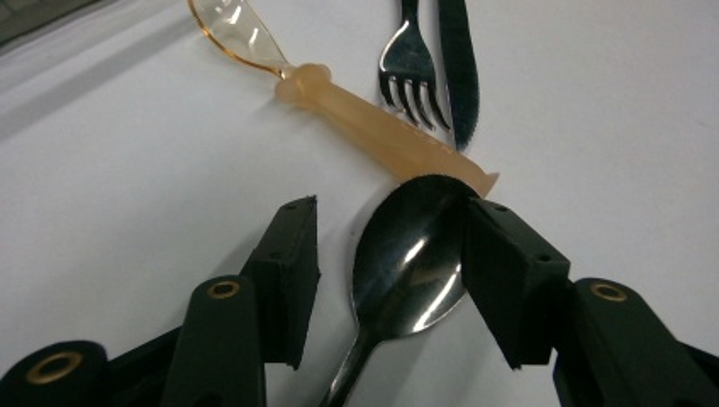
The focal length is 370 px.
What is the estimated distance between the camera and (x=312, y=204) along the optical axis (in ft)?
0.303

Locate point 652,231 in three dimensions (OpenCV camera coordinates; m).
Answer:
(0.113, 0.011, 0.141)

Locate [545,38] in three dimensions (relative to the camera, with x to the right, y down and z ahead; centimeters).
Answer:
(9.2, -8.2, 18.2)

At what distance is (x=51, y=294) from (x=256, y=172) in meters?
0.065

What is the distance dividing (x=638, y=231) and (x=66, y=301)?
19.1 centimetres

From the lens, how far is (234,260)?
0.111 meters

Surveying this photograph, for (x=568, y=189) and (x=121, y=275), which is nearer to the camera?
(x=121, y=275)

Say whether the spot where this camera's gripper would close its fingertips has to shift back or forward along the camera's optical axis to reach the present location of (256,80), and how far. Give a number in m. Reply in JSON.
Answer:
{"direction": "forward", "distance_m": 0.028}

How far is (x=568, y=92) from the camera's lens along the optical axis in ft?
0.548

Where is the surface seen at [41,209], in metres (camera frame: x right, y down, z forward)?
(-0.094, 0.002, 0.108)

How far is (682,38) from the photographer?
0.200 metres

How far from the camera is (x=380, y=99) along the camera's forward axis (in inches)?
5.77

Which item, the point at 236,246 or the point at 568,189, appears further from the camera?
the point at 568,189

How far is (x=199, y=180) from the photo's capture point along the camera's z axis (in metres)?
0.120

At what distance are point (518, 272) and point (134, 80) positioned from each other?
0.461ft

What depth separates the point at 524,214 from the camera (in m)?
0.134

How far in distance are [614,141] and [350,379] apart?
0.484 ft

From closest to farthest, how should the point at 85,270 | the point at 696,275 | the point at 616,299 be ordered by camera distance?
the point at 616,299 < the point at 85,270 < the point at 696,275

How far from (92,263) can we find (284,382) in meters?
0.064

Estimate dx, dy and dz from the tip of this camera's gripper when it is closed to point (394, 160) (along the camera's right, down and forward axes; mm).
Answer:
(3, -23, 16)

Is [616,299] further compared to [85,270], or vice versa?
[85,270]

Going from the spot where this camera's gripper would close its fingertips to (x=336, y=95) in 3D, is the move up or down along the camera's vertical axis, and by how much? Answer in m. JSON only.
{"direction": "up", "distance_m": 0.046}

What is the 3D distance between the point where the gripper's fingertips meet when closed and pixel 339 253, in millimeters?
18

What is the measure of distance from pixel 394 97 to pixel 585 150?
3.30 inches

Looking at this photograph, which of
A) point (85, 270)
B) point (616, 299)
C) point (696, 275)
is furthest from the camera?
point (696, 275)

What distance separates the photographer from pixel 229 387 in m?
0.046

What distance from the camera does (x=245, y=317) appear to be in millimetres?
58
